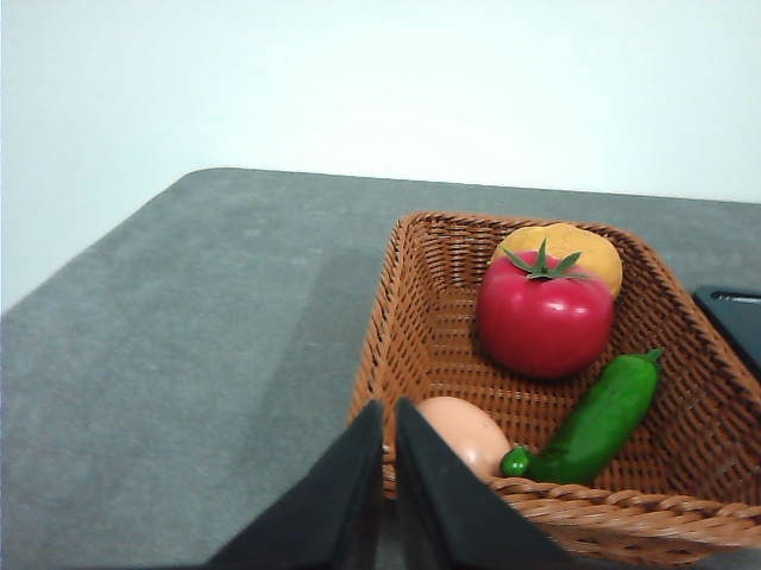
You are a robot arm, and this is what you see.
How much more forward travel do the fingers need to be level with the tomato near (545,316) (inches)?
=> 6.9in.
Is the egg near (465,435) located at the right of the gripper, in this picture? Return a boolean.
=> True
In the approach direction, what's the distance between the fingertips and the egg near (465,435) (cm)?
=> 10.0cm.
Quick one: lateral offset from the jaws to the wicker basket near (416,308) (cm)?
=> Right by 1.7cm.
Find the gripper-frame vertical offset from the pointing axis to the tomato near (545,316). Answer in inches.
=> Down by 2.1in.
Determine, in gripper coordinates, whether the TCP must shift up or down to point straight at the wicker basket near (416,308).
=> Down.
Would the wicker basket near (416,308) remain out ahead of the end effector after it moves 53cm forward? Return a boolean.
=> False
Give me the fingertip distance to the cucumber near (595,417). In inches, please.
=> 7.4in.
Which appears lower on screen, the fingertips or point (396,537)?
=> Point (396,537).
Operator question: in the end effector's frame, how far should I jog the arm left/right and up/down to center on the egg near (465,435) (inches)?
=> Right by 1.3in, down by 3.1in.
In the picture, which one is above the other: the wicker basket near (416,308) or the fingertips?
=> The wicker basket near (416,308).
